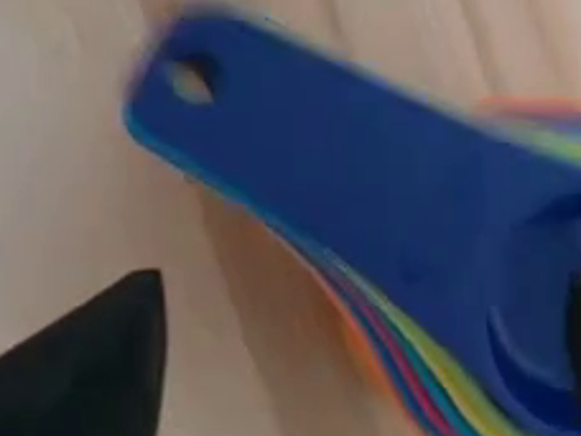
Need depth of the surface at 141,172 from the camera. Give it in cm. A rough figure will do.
22
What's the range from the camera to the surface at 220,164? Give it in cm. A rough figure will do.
16
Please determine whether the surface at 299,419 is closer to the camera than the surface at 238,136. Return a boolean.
false
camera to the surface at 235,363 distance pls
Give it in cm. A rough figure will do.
22
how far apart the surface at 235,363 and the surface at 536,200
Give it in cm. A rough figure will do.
10
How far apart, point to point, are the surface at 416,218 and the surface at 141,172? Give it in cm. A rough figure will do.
9
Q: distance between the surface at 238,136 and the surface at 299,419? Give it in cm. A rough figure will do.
10
